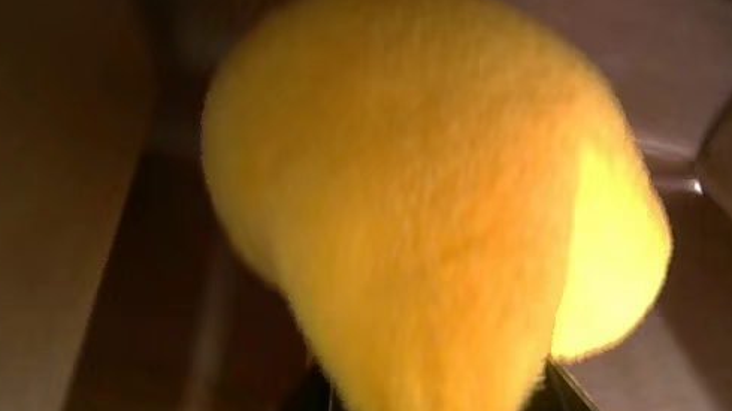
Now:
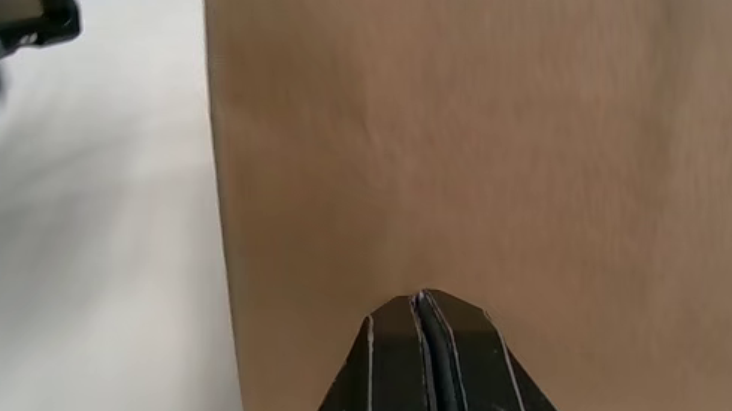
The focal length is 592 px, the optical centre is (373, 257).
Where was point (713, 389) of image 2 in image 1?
out of view
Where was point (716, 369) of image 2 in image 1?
out of view
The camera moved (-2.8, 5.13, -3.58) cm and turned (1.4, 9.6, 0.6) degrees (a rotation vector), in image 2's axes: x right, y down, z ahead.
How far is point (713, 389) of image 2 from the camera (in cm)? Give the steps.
In image 1: out of view, so can't triangulate
Depth by eye ≈ 9.9 cm
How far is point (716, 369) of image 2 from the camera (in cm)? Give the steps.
In image 1: out of view, so can't triangulate
Depth by eye ≈ 9.8 cm
